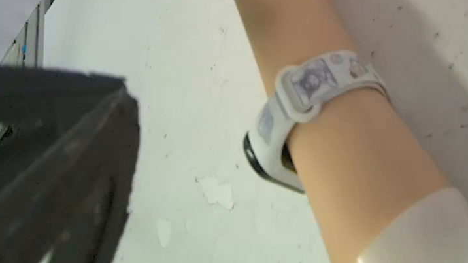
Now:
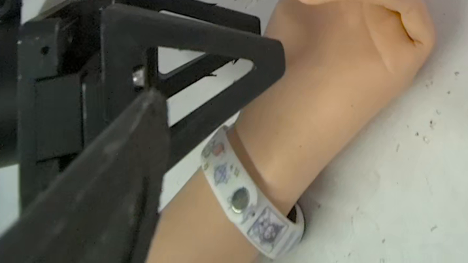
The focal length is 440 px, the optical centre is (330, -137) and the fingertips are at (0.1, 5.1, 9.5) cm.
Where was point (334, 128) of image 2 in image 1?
[273, 51]
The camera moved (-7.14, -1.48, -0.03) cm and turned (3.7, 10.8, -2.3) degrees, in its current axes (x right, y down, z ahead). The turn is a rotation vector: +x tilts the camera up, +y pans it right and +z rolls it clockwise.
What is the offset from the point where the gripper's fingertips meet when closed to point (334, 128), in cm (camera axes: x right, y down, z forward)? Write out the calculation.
Same point in image 1: (273, 51)
Lens distortion: small
Without the rotation = (273, 51) rotated by (-3.7, -10.8, 2.3) degrees = (173, 91)
Shift in x = 173 - 334 = -161 px
Pixels from centre = 173 - 330 = -157 px
Depth = (focal length * move right - pixels from centre * move ahead) / shift = (440 * (-7.14) - (-157) * (-0.03)) / (-161) = (-3141.6 - 4.71) / (-161) = -3146.31 / (-161) = 19.5 cm
Right of the camera ≈ 0.2 cm
Down from the camera ≈ 11.0 cm
Offset = (right, down, depth) - fingertips = (0.2, 11.0, 19.5) - (0.1, 5.1, 9.5) = (0.1, 5.9, 10.0) cm
Would closing now pinch that exact spot? no
